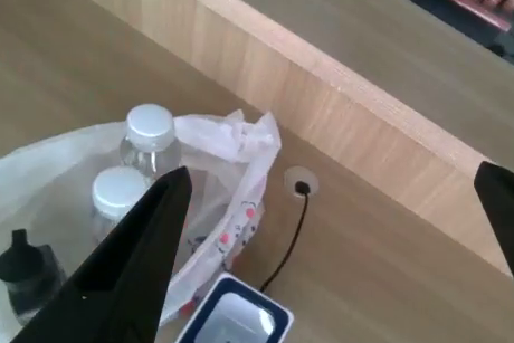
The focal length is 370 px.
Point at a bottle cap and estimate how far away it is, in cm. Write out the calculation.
Position in the image: (151, 123)
Edge pixels: (150, 104), (150, 151)
Span in pixels = 151 - 104 = 47 px
Physical span ~ 3.9 cm
Distance from the camera = focal length * physical span / span in pixels = 370 * 3.9 / 47 = 30.7 cm
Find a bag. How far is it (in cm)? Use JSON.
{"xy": [25, 191], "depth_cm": 36.6}
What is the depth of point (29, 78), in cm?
51.4
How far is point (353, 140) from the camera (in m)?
0.550
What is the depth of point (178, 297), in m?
0.360
